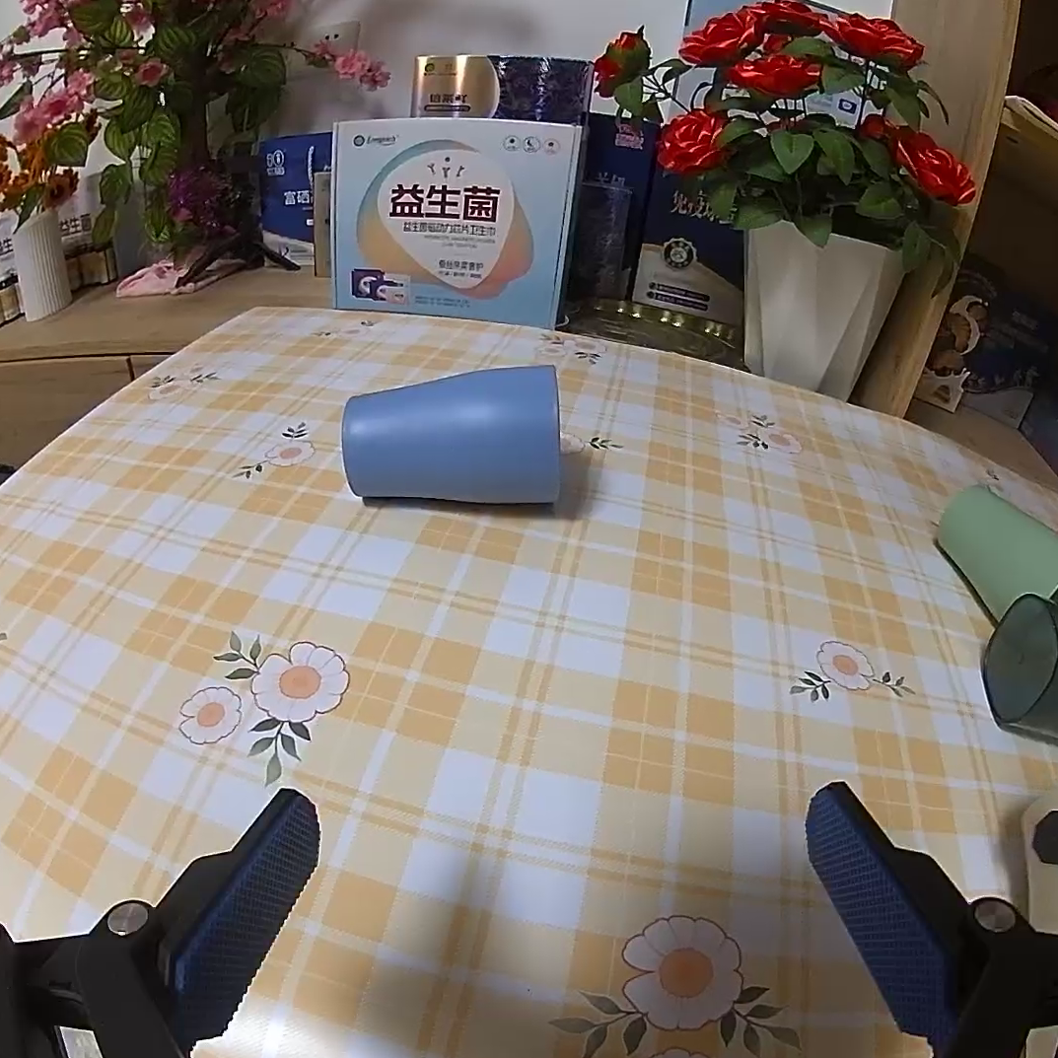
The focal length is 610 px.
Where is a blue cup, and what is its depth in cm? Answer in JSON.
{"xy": [456, 437], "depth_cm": 27.1}
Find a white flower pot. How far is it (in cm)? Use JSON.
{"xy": [820, 302], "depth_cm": 46.9}
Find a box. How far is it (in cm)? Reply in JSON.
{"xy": [456, 223], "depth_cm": 54.2}
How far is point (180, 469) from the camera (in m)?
0.31
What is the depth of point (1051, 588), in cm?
25.1
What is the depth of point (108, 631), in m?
0.22
